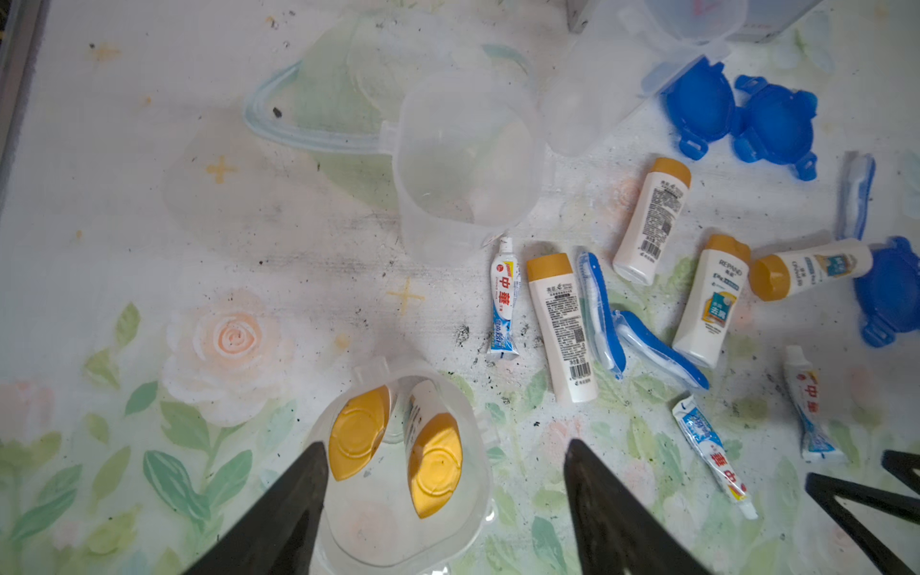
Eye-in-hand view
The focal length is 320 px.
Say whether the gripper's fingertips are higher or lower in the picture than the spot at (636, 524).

higher

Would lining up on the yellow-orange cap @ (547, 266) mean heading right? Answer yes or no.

yes

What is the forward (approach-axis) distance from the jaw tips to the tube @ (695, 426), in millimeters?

143 millimeters

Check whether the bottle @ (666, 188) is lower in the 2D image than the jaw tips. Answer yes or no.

no

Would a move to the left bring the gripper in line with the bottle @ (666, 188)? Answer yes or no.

no

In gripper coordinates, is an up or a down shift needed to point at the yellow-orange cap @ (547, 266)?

down

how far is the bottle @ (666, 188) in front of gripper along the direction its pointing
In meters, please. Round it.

0.25 meters

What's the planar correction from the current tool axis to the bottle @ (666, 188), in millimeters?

205 millimeters to the right; 22 millimeters up

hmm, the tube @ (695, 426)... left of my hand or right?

right

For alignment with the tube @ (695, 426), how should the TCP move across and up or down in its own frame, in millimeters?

224 millimeters to the right; 157 millimeters down

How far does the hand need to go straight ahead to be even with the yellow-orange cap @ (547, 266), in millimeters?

191 millimeters

